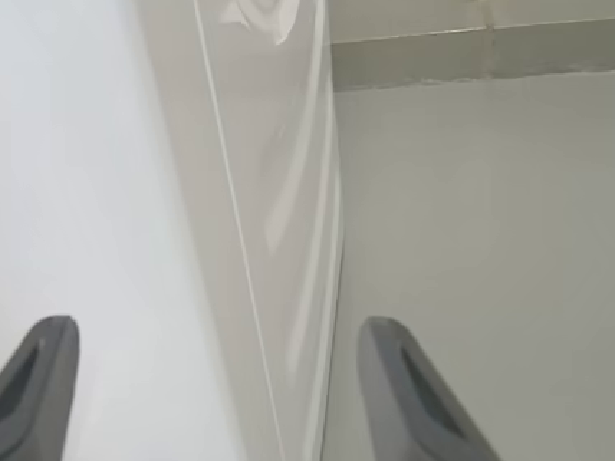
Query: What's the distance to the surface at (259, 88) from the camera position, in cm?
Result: 29.4 centimeters
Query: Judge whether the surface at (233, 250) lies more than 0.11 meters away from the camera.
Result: Yes
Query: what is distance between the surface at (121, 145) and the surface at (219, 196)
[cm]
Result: 5.1 centimeters
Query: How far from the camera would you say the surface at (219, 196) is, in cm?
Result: 23.6 centimeters
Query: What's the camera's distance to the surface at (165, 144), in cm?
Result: 19.4 centimeters
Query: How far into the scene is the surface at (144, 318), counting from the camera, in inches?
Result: 9.3 inches
